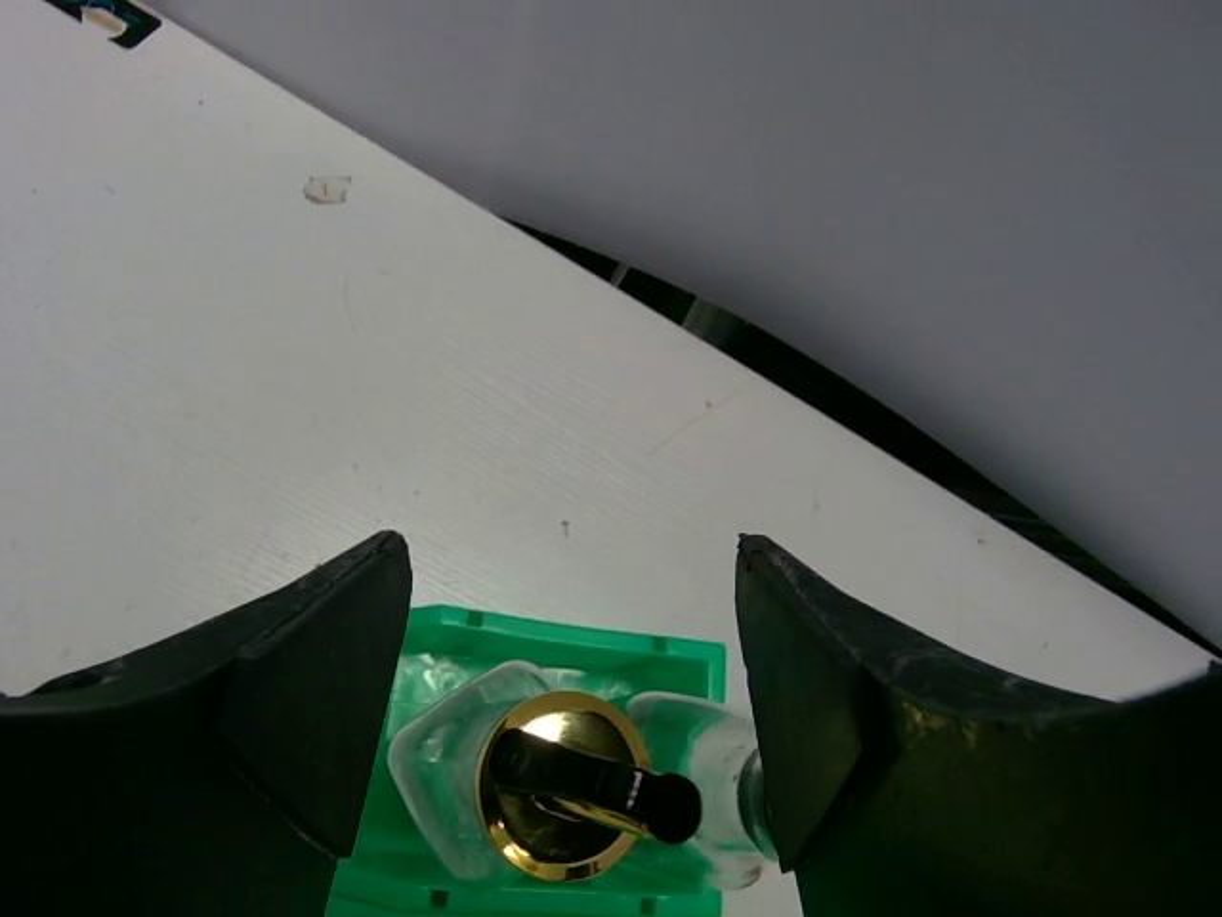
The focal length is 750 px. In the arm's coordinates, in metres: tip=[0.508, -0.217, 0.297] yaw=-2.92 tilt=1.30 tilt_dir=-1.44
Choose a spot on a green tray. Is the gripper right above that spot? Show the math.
Green tray: at (392, 874)
Spot straight below the gripper: (420, 690)
Offset right in the picture ≈ -0.011 m
Offset up in the picture ≈ -0.079 m
Picture right, in the arm's axes = (cos(yaw), sin(yaw)) = (cos(-2.92), sin(-2.92)) = (-0.976, -0.220)
Picture up, in the arm's axes = (-sin(yaw), cos(yaw)) = (0.220, -0.976)
Move = offset right * picture right + offset up * picture up = -0.011 * (-0.976, -0.220) + (-0.079) * (0.220, -0.976) = (-0.007, 0.080) m
Target = tip + move = (0.508, -0.217) + (-0.007, 0.080) = (0.501, -0.137) m
Length of the move = sqrt((-0.007)^2 + 0.080^2) = 0.080 m
Lined up (within 0.02 m)? 0.080 >= 0.02, so no
